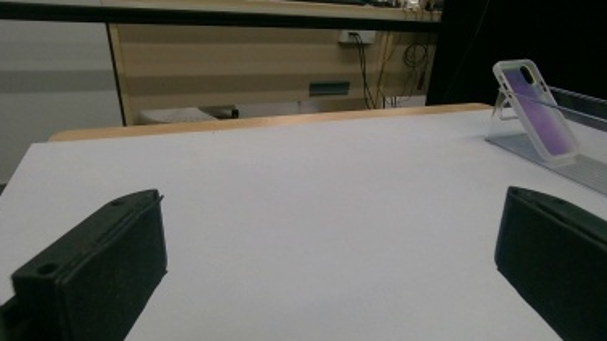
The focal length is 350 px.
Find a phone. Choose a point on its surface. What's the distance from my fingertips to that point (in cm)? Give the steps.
Where the fingertips would meet: pixel (323, 203), depth ≈ 11.4 cm
Phone: pixel (524, 87), depth ≈ 45.8 cm
Forward = object depth - fingertip depth = 45.8 - 11.4 = 34.4 cm
Right of the fingertips ≈ 29.5 cm
Down from the fingertips ≈ -13.0 cm
Distance = √(forward² + right² + down²) = √(34.4² + 29.5² + (-13.0)²) = 47.1 cm
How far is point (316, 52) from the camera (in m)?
1.536
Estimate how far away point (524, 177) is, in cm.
39.2
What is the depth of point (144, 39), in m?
1.263
